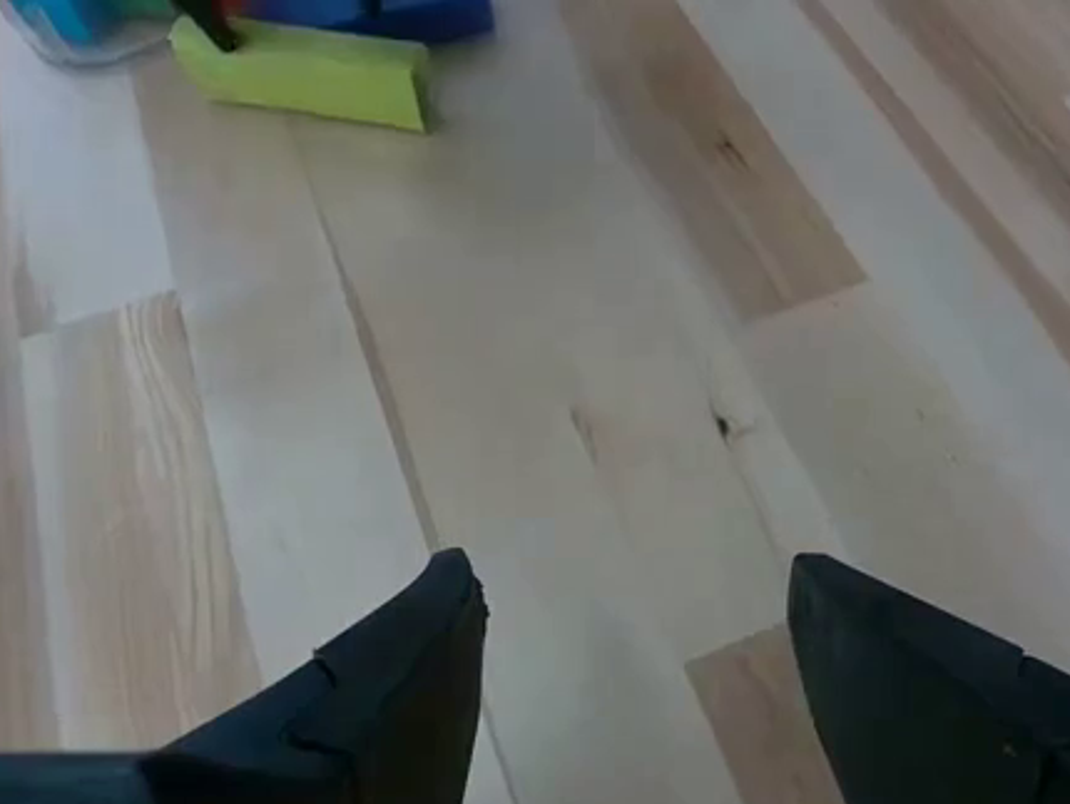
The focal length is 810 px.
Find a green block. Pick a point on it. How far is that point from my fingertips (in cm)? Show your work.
Where the fingertips would meet: at (637, 597), depth ≈ 11.0 cm
Green block: at (342, 75), depth ≈ 23.2 cm
Ahead = object depth − fingertip depth = 23.2 − 11.0 = 12.2 cm
Right of the fingertips ≈ -7.4 cm
Down from the fingertips ≈ -12.9 cm
Distance = √(ahead² + right² + down²) = √(12.2² + (-7.4)² + (-12.9)²) = 19.2 cm
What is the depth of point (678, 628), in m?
0.179
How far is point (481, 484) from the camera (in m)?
0.195
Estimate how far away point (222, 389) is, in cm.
21.0
